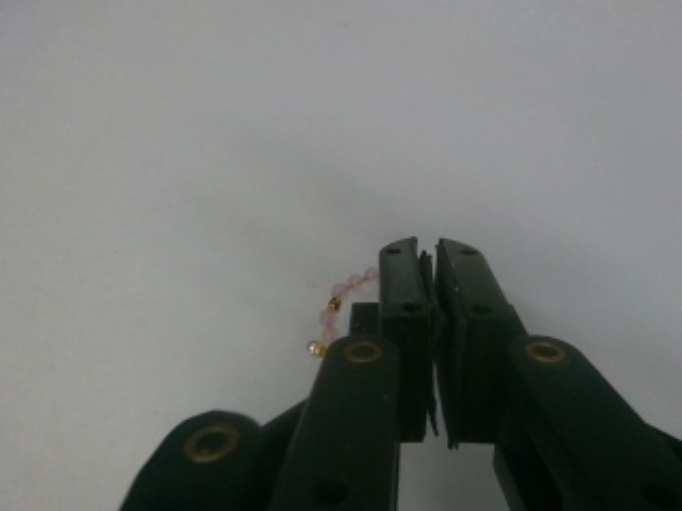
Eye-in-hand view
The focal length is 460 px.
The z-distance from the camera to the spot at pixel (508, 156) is 15.6 cm.
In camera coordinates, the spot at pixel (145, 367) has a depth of 13.2 cm.
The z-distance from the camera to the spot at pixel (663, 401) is 11.9 cm.
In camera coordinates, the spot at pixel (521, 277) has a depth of 13.7 cm.
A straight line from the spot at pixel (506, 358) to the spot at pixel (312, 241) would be 8.5 cm long.
